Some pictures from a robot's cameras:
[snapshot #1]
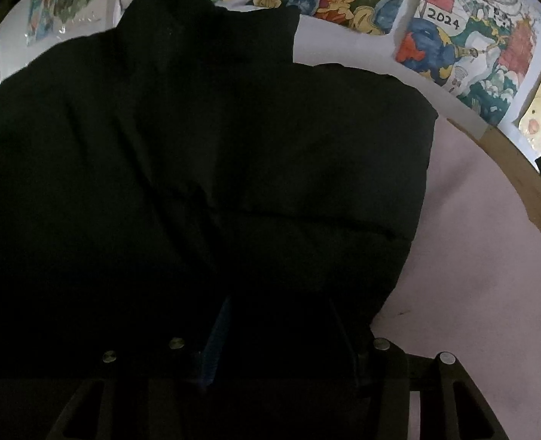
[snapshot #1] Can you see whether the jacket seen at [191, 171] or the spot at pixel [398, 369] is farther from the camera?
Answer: The more distant is the jacket seen at [191, 171].
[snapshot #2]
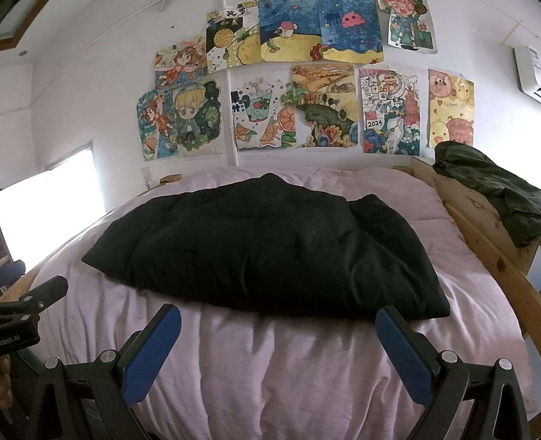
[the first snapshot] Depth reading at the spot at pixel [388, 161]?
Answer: The spot at pixel [388, 161] sits about 4.8 inches away.
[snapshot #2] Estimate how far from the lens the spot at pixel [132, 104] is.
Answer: It's about 39.9 inches away.
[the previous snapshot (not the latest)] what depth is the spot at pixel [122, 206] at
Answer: Roughly 5.1 inches.
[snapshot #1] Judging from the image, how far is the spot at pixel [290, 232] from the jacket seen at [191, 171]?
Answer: It's about 2.7 inches.
